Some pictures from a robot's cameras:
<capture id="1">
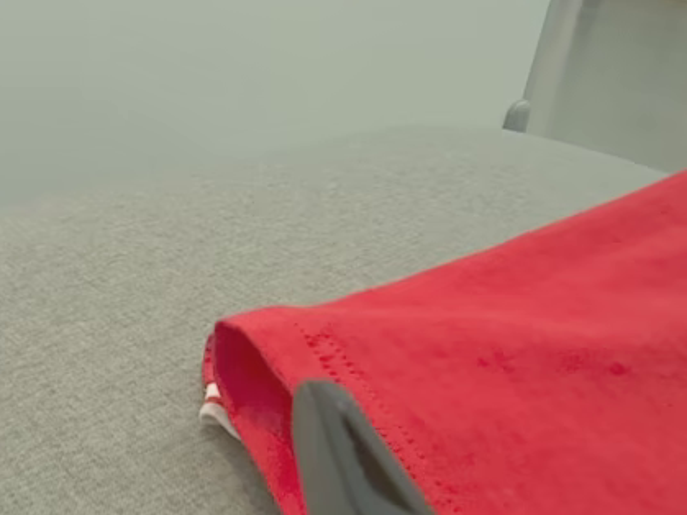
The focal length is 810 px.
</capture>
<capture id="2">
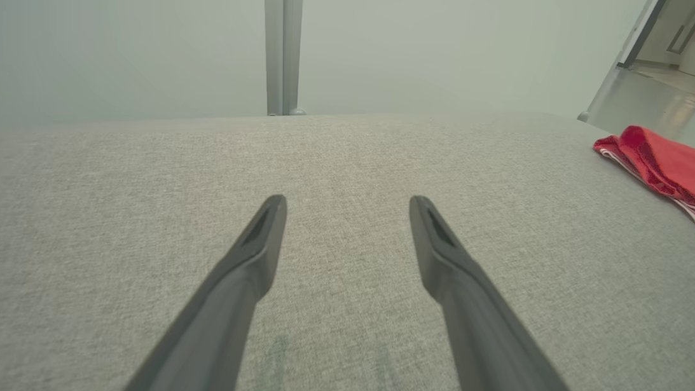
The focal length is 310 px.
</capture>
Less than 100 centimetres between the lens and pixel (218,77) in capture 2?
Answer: Yes.
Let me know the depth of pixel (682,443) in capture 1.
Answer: 21.4 centimetres.
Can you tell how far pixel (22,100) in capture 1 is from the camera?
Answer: 68.0 centimetres.
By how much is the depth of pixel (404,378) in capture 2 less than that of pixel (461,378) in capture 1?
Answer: 7.0 centimetres.
